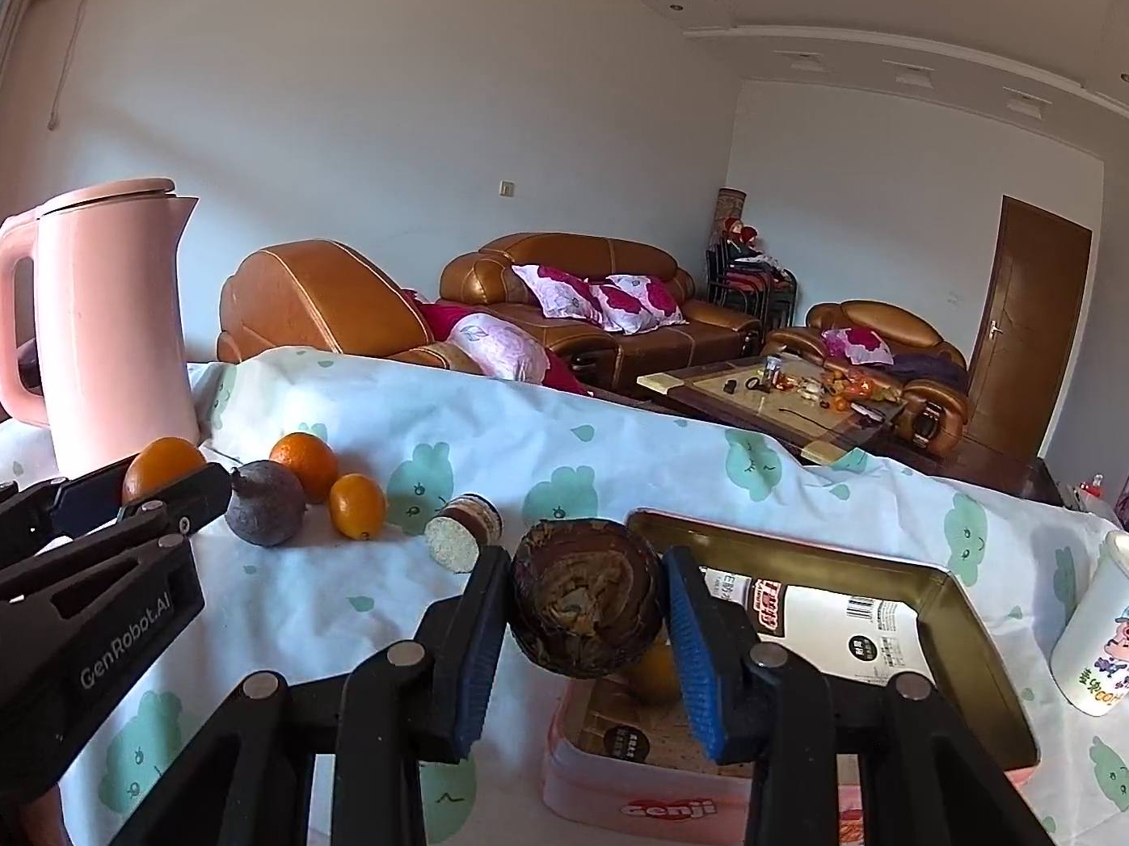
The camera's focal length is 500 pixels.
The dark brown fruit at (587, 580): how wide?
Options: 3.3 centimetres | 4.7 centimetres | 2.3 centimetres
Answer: 3.3 centimetres
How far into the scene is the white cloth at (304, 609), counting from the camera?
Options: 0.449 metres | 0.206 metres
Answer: 0.206 metres
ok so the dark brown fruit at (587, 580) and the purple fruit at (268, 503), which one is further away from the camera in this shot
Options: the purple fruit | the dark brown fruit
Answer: the purple fruit
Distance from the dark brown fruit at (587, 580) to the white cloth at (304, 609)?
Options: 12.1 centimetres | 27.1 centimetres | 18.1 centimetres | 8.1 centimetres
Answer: 18.1 centimetres
